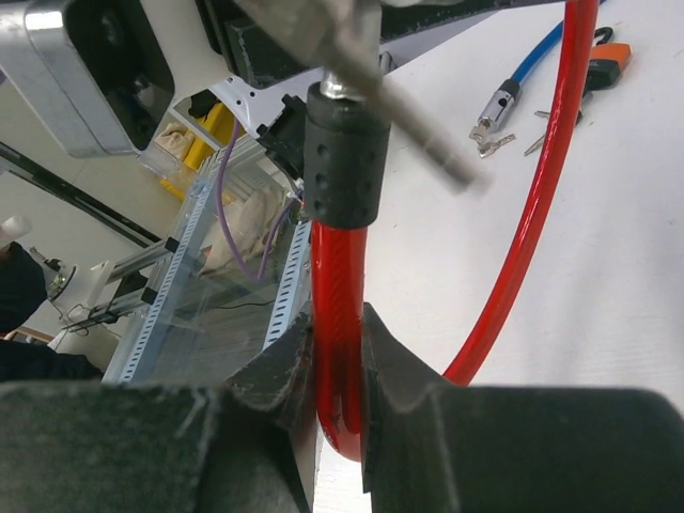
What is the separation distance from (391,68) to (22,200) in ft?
7.556

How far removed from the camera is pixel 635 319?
11.26 inches

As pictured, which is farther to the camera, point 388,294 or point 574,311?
point 388,294

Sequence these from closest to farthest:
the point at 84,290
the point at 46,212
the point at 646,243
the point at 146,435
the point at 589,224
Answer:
the point at 146,435, the point at 646,243, the point at 589,224, the point at 84,290, the point at 46,212

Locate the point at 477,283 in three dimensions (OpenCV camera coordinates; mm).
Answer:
(122, 22, 380)

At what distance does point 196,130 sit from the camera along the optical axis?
94.05 inches

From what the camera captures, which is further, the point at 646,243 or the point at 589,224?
the point at 589,224

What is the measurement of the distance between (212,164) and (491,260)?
2.761ft

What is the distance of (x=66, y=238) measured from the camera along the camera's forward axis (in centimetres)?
231.5

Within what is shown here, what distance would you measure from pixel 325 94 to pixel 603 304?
0.299 metres

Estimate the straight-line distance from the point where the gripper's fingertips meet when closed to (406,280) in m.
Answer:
0.293

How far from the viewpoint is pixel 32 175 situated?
220.7cm

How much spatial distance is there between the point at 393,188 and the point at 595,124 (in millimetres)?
226

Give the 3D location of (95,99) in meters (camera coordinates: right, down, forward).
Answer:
(-0.065, -0.042, 0.108)

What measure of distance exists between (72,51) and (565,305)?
0.335 metres

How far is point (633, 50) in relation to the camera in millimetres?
406

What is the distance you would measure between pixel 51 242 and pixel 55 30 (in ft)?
8.690

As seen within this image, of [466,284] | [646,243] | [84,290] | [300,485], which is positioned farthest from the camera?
[84,290]

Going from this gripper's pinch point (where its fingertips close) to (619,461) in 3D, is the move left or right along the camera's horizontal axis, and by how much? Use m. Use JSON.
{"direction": "right", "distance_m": 0.022}

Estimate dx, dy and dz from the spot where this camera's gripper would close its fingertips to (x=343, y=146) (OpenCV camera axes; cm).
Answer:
(0.1, -4.1, -6.1)

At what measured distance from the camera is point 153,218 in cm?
272.8

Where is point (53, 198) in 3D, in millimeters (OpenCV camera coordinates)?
(-1618, -342, 2300)

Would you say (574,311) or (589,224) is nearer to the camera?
(574,311)

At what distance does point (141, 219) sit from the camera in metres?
2.668

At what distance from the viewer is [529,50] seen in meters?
0.503

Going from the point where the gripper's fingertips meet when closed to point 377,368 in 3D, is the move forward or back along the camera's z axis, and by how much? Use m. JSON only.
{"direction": "back", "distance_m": 0.064}

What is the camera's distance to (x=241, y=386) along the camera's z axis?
7.5 cm
